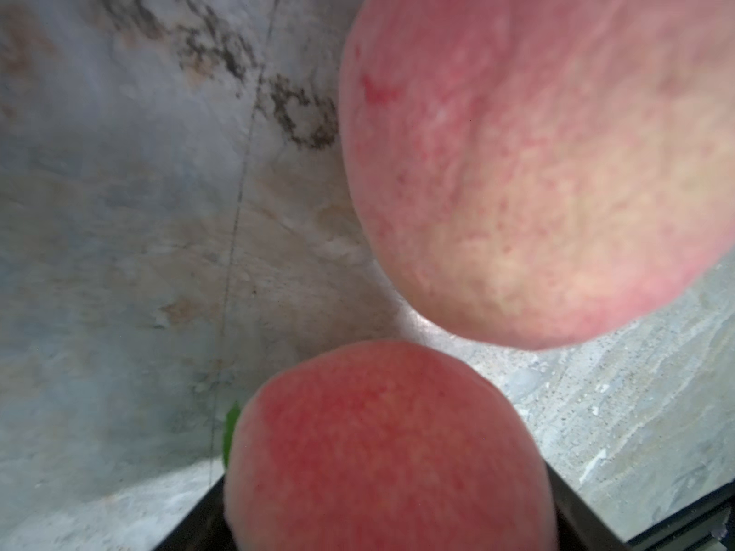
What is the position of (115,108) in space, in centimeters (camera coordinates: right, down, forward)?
(-5.9, -3.7, 7.8)

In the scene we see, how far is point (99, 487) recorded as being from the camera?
0.328 feet

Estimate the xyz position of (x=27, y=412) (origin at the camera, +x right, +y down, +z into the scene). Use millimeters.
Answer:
(-93, 35, 90)

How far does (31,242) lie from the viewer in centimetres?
8.1

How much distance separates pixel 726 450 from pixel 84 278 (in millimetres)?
360

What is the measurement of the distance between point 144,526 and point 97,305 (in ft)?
0.24

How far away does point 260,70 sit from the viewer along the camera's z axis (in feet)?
0.27

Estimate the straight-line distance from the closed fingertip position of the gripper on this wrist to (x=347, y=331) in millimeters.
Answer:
38

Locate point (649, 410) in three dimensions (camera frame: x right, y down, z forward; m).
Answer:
(0.158, 0.071, 0.162)

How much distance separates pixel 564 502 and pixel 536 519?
0.057ft

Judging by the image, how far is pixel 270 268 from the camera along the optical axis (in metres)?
0.10

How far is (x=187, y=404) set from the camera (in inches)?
3.92

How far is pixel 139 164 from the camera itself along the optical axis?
8.2 centimetres

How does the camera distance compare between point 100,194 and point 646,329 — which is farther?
point 646,329

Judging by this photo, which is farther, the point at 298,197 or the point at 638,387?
the point at 638,387

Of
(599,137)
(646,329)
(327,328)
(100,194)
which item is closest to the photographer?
(599,137)

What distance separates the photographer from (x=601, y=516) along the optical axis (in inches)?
7.00

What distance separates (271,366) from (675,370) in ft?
0.69

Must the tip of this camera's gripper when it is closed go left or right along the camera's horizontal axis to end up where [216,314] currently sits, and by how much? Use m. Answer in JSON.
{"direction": "left", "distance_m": 0.051}

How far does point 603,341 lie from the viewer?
138 millimetres

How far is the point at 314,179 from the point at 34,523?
12.8 cm

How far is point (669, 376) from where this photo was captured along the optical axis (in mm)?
159

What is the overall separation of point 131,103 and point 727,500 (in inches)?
16.32

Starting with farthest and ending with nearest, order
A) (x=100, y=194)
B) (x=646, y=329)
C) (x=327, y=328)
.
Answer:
(x=646, y=329) → (x=327, y=328) → (x=100, y=194)

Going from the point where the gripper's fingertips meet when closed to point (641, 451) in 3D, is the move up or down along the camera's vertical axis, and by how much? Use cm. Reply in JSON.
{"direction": "down", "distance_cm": 4.5}

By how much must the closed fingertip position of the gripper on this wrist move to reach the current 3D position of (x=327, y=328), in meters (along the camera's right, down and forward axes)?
(-0.019, -0.035, 0.010)

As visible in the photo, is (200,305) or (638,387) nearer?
(200,305)
